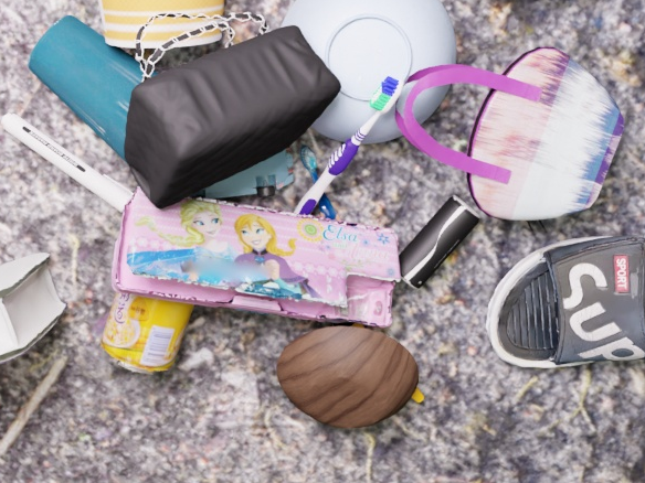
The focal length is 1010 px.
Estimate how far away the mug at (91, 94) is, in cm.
84.1
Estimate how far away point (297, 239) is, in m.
0.78
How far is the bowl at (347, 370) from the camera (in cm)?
84.1
